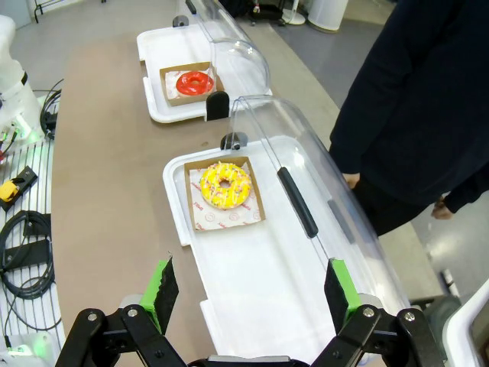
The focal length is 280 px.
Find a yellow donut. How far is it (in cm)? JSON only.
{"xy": [223, 198], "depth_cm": 49.6}
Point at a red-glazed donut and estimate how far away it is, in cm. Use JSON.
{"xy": [194, 83], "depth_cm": 64.2}
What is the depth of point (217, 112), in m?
0.615
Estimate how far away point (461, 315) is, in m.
0.459
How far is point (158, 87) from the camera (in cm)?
65.5
